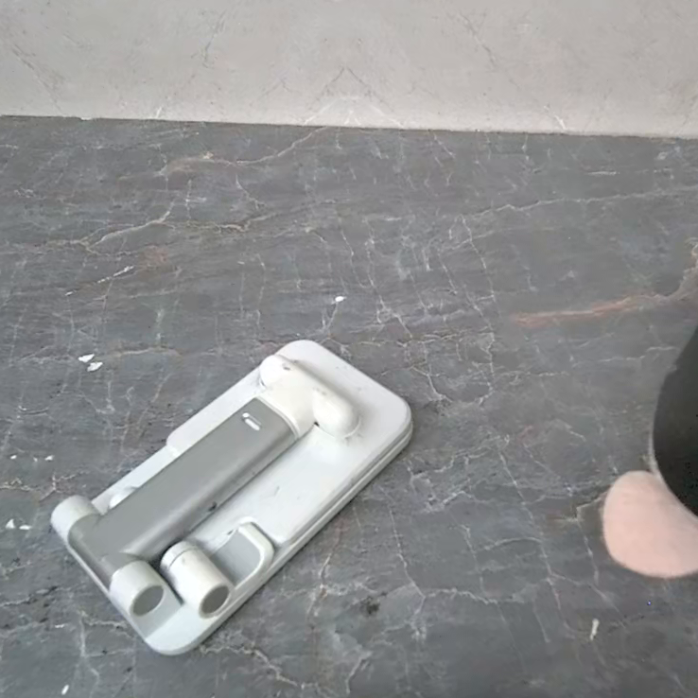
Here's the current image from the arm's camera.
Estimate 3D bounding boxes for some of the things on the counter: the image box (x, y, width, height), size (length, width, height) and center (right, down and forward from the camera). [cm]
- white foldable phone stand: [51, 340, 361, 314]; [10.6, 5.8, 2.6]; [-3.1, 4.2, 21.4] cm

